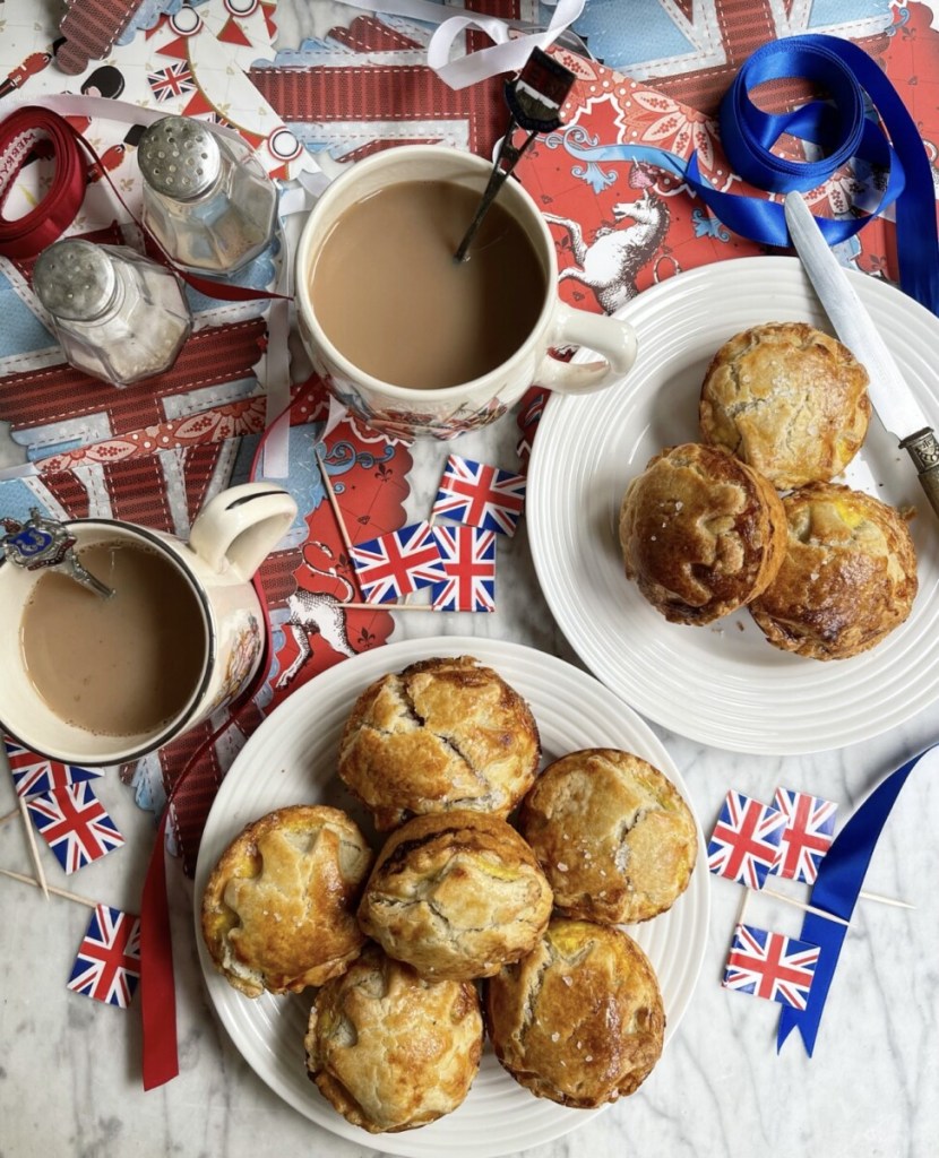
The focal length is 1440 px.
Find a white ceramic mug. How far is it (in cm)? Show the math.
Location: (500, 379)
Edges: (312, 209), (584, 392)
Size in pixels = √((584 - 312)² + (392 - 209)²) = 328 px
Real size ≈ 11.8 cm
Depth = focal length × real size / size in pixels = 1440 × 11.8 / 328 = 51.8 cm
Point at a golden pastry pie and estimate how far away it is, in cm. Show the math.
Location: (439, 741)
Edges: (339, 755), (536, 729)
Size in pixels = √((536 - 339)² + (755 - 729)²) = 199 px
Real size ≈ 7.4 cm
Depth = focal length × real size / size in pixels = 1440 × 7.4 / 199 = 53.5 cm
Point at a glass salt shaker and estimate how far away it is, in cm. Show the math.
Location: (112, 309)
Edges: (40, 253), (175, 357)
Size in pixels = √((175 - 40)² + (357 - 253)²) = 170 px
Real size ≈ 6.7 cm
Depth = focal length × real size / size in pixels = 1440 × 6.7 / 170 = 56.8 cm
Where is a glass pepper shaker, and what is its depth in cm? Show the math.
Location: (204, 196)
Edges: (155, 122), (248, 260)
Size in pixels = √((248 - 155)² + (260 - 122)²) = 166 px
Real size ≈ 6.5 cm
Depth = focal length × real size / size in pixels = 1440 × 6.5 / 166 = 56.4 cm
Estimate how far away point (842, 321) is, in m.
0.59
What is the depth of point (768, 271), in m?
0.60
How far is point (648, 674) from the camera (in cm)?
58.5
